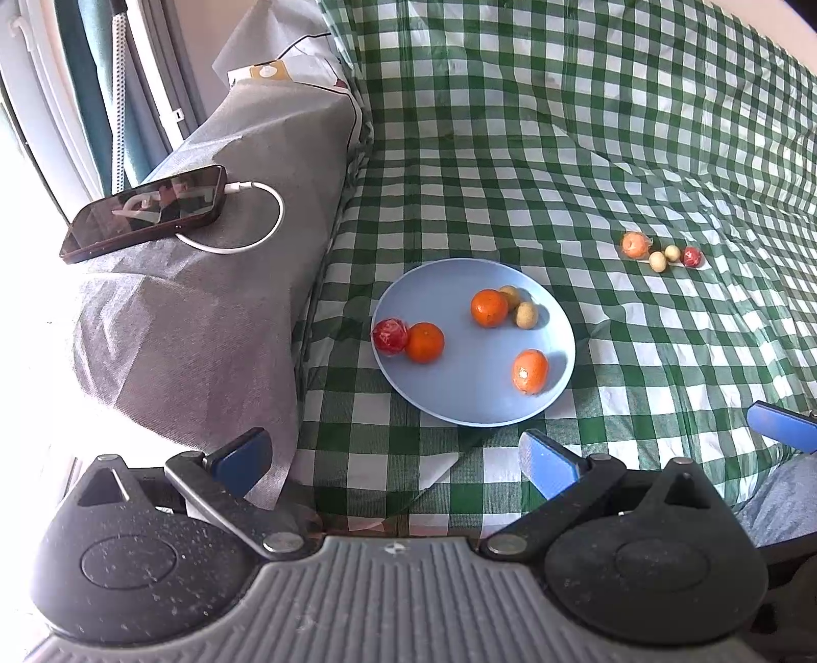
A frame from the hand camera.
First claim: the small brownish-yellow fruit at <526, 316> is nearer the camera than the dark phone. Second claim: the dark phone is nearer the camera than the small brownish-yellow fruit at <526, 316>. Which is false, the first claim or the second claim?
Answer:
the first claim
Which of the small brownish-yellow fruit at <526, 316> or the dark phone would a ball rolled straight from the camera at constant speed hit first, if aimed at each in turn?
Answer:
the dark phone
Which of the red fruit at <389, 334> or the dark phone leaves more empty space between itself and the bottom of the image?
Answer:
the dark phone
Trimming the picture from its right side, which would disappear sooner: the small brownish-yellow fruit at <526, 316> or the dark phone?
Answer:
the small brownish-yellow fruit
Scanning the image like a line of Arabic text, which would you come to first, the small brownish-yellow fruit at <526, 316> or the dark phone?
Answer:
the small brownish-yellow fruit
